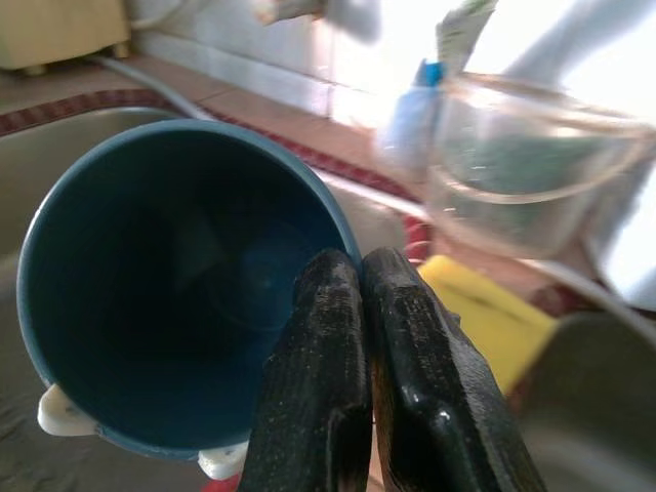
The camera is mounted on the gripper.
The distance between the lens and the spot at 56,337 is 4.2 in.
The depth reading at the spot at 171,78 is 19.6 in.
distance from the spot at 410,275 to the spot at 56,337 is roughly 3.7 in
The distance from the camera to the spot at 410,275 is 3.2 in.
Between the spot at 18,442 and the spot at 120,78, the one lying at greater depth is the spot at 120,78.
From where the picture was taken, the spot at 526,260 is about 10.4 in away.
